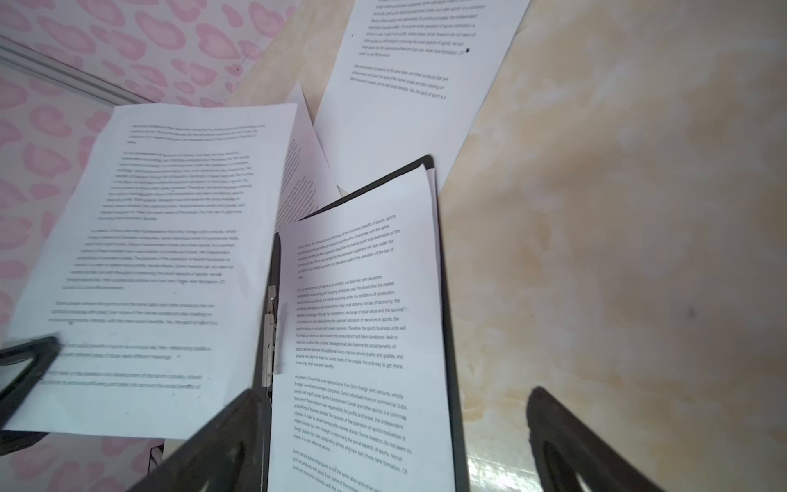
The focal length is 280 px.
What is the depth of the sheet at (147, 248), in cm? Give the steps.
Physical size ≈ 28.7 cm
Opposite edges: (117, 435), (171, 105)
Size in the image = √((171 − 117)² + (435 − 105)²) = 334 px
Distance = focal length × physical size ÷ size in the image = 280 × 28.7 ÷ 334 = 24.1 cm
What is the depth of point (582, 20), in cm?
15.8
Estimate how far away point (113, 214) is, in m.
0.252
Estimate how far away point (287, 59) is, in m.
0.427
